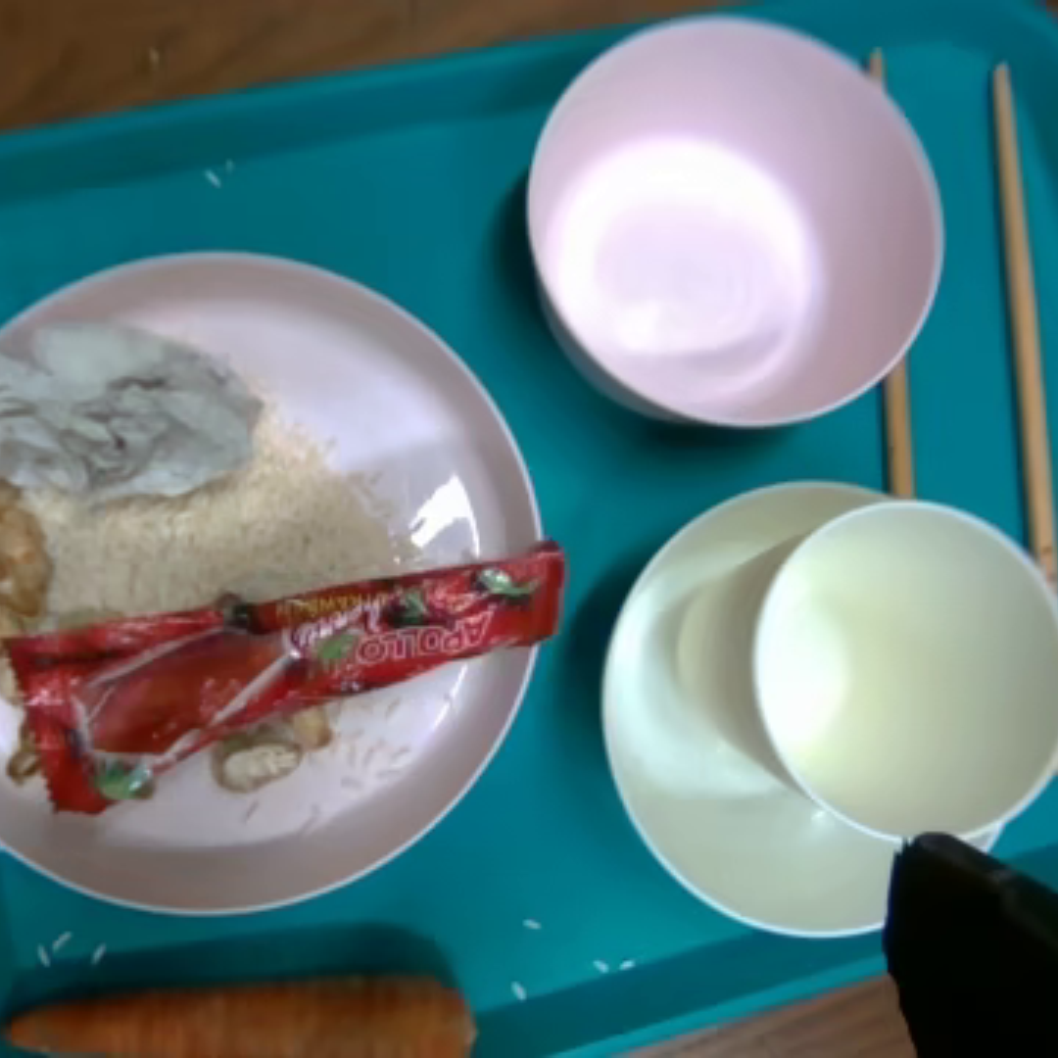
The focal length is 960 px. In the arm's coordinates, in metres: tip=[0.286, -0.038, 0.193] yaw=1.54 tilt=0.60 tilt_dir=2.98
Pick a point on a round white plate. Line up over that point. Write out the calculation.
Round white plate: pixel (189, 853)
Going straight down, the gripper lands at: (374, 733)
Gap right in the picture ≈ -0.052 m
Gap up in the picture ≈ -0.035 m
Picture right, in the arm's axes = (cos(yaw), sin(yaw)) = (cos(1.54), sin(1.54)) = (0.031, 1.000)
Picture up, in the arm's axes = (-sin(yaw), cos(yaw)) = (-1.000, 0.031)
Move = gap right × picture right + gap up × picture up = -0.052 × (0.031, 1.000) + (-0.035) × (-1.000, 0.031) = (0.033, -0.053) m
Target = tip + move = (0.286, -0.038) + (0.033, -0.053) = (0.319, -0.091) m
Distance to move = √(0.033² + (-0.053)²) = 0.062 m
Lined up to begin with (within 0.02 m)? 0.062 ≥ 0.02, so no
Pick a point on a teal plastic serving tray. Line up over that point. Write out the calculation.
Teal plastic serving tray: pixel (365, 163)
Going straight down, the gripper lands at: (374, 733)
Gap right in the picture ≈ -0.006 m
Gap up in the picture ≈ 0.181 m
Picture right, in the arm's axes = (cos(yaw), sin(yaw)) = (cos(1.54), sin(1.54)) = (0.031, 1.000)
Picture up, in the arm's axes = (-sin(yaw), cos(yaw)) = (-1.000, 0.031)
Move = gap right × picture right + gap up × picture up = -0.006 × (0.031, 1.000) + 0.181 × (-1.000, 0.031) = (-0.181, 0.000) m
Target = tip + move = (0.286, -0.038) + (-0.181, 0.000) = (0.105, -0.038) m
Distance to move = √((-0.181)² + 0.000²) = 0.181 m
Lined up to begin with (within 0.02 m)? 0.181 ≥ 0.02, so no
